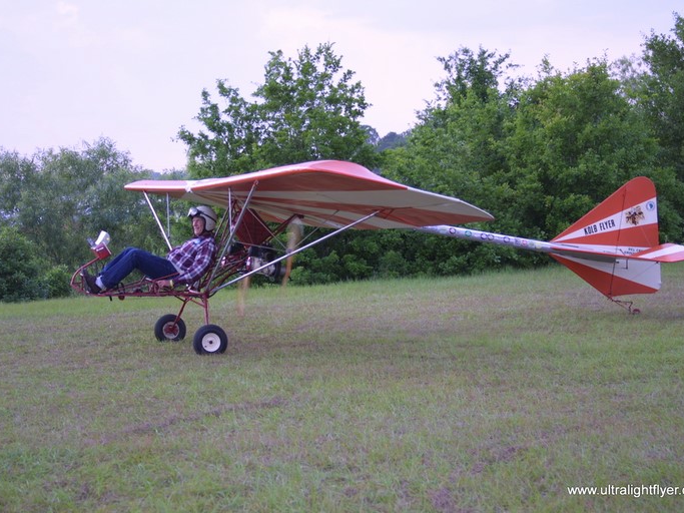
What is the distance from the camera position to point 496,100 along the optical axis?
2612 cm

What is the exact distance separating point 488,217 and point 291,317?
168 inches

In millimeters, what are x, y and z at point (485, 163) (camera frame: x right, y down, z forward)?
(5147, -3330, 24183)

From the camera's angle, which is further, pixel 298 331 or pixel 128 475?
pixel 298 331

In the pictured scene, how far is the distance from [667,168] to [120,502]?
23713 millimetres

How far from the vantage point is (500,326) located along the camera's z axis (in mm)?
9951

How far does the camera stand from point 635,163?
22.7 meters

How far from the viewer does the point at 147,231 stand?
1622 inches

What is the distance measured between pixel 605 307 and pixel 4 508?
33.0 feet

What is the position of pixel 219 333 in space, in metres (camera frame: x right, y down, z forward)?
(-1.47, 0.92, 8.07)

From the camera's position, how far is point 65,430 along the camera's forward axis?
499cm

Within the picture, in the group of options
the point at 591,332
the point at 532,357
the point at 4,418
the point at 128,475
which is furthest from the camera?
the point at 591,332

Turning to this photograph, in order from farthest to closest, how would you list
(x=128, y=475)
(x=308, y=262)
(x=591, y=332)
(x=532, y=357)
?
(x=308, y=262) > (x=591, y=332) > (x=532, y=357) > (x=128, y=475)

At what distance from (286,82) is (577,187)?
1023cm

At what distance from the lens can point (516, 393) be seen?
5855 millimetres

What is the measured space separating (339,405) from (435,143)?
18491mm

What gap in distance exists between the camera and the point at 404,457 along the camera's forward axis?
4.26 m

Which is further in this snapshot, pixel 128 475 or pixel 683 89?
pixel 683 89

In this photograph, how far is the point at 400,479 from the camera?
390 centimetres

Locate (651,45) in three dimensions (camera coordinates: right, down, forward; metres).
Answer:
(12.68, -8.64, 27.59)

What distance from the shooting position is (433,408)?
5.38m

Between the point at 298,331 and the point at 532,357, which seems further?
the point at 298,331

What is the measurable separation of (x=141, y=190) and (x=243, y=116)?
13.5 m
